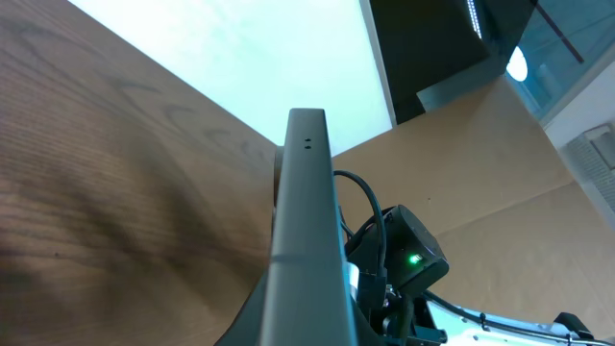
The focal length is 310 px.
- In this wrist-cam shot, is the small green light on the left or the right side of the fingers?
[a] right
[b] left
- [a]
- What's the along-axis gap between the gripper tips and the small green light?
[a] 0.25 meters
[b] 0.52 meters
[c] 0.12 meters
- [c]
